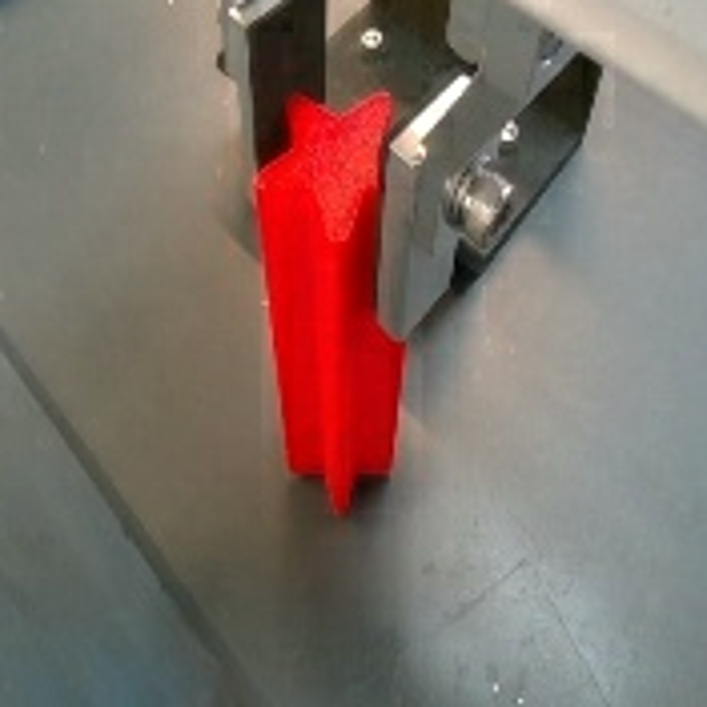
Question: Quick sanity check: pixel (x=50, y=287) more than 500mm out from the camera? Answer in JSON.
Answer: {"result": false}

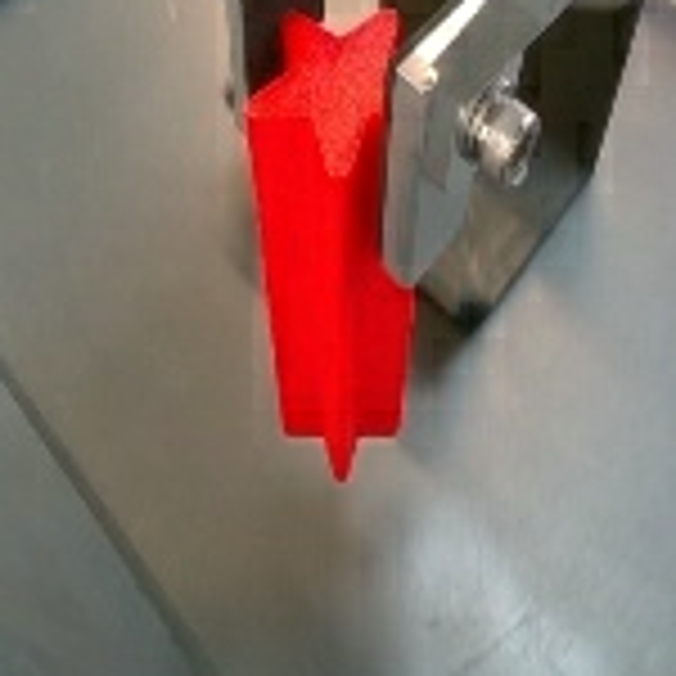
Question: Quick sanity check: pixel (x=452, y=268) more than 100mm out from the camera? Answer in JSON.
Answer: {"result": true}

